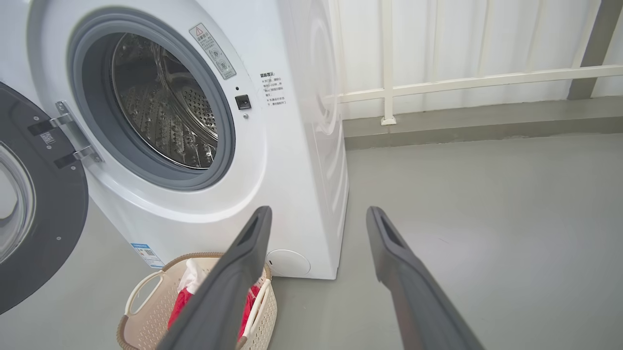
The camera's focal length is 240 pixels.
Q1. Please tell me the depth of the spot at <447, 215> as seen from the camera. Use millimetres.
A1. ~725 millimetres

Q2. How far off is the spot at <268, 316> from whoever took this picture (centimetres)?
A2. ~47.4 centimetres

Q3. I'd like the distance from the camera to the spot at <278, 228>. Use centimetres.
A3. ~50.8 centimetres

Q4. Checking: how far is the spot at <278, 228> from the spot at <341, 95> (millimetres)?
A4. ~941 millimetres

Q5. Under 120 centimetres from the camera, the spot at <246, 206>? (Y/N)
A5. Y

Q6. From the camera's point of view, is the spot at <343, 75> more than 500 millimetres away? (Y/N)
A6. Y

